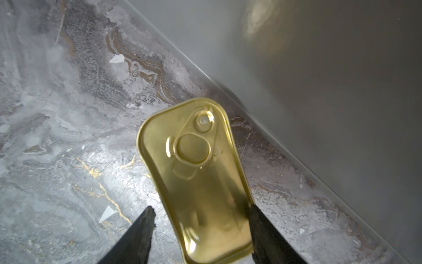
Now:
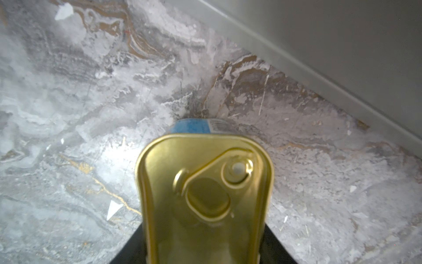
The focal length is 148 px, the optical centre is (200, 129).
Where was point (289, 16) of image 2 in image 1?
[268, 99]
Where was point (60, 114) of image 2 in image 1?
[89, 126]
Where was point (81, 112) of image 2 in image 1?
[106, 129]
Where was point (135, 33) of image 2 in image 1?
[163, 84]
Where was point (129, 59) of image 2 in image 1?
[155, 100]
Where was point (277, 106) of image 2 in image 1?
[253, 156]
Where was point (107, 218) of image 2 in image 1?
[99, 221]
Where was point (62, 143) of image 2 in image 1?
[82, 149]
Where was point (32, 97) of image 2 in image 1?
[71, 108]
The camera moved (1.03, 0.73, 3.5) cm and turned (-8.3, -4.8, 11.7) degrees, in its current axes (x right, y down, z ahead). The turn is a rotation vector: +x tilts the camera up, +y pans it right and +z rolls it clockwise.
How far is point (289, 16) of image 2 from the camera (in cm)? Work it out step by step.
In image 1: (268, 99)
Lens distortion: small, but non-square pixels can throw off triangulation
Depth by eye: about 9.1 cm
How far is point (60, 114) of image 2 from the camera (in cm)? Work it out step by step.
In image 1: (89, 126)
Lens distortion: small
Corrected for the turn = (89, 126) rotated by (8.3, 4.8, -11.7) degrees = (106, 126)
Parallax in x = 106 - 60 = 46 px
Pixels from centre = 106 - 200 = -94 px
Depth = (focal length * move right - pixels from centre * move ahead) / parallax = (148 * 1.03 - (-94) * 3.5) / 46 = (152.44 - (-329)) / 46 = 481.44 / 46 = 10.5 cm
